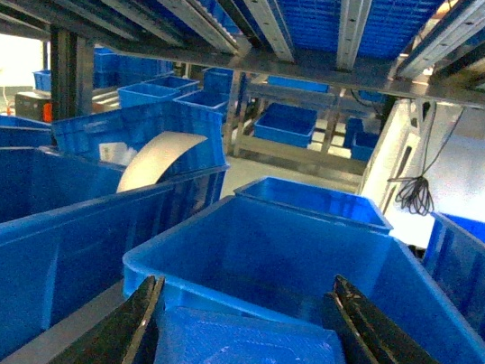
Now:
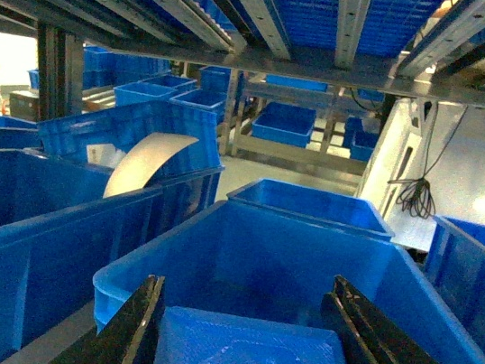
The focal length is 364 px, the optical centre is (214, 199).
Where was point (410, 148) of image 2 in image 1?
[409, 148]
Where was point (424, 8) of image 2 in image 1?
[420, 14]
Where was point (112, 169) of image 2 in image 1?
[124, 166]
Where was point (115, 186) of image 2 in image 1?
[128, 182]
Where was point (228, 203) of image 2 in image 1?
[235, 198]
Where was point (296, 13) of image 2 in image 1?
[299, 18]
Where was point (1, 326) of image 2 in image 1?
[32, 306]
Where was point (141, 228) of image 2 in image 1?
[154, 220]
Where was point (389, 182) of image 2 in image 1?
[389, 180]
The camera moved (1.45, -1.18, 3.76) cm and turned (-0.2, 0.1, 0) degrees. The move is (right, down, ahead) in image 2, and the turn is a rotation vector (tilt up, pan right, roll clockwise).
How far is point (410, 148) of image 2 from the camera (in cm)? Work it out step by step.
In image 1: (409, 148)
Lens distortion: small
With the camera's turn undone = (409, 148) rotated by (0.2, -0.1, 0) degrees = (408, 147)
Parallax in x = 408 - 410 = -2 px, too small to triangulate
Depth by eye ≈ 127.8 cm
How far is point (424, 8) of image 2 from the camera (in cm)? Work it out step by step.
In image 1: (420, 14)
Lens distortion: small
With the camera's turn undone = (420, 14) rotated by (0.2, -0.1, 0) degrees = (420, 13)
Parallax in y = 13 - 8 = 5 px, too small to triangulate
Depth by eye ≈ 56.3 cm
